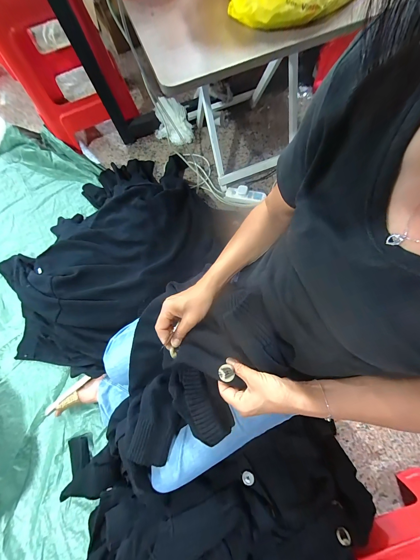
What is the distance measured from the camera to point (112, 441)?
574mm

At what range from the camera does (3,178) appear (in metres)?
1.009

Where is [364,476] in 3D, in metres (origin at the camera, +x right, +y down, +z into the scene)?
(0.447, 0.569, 0.644)

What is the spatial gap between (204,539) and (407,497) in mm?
551

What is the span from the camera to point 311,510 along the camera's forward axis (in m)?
0.490

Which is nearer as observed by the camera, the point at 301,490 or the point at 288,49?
the point at 288,49

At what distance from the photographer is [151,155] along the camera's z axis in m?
1.018

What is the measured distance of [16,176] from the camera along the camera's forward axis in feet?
3.307

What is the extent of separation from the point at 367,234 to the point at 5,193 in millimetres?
1353

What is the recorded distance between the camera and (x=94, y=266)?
74.3cm

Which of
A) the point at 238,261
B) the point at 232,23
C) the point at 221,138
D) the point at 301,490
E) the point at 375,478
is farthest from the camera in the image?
the point at 221,138

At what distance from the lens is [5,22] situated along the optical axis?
695mm

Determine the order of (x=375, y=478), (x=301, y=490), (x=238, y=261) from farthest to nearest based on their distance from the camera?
(x=375, y=478) > (x=301, y=490) > (x=238, y=261)

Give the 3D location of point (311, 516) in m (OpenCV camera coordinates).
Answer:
(0.219, 0.513, 0.484)

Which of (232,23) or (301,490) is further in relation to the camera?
(301,490)

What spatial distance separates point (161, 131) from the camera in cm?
100.1

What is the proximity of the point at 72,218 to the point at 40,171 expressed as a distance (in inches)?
12.65

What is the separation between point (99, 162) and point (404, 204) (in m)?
1.207

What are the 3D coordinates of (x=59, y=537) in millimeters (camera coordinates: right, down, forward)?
(-438, 753, 652)

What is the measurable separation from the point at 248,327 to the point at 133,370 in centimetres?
28.0

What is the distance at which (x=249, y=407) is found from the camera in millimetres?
329

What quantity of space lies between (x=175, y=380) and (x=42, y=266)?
0.625 m

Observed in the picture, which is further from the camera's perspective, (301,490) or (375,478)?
(375,478)
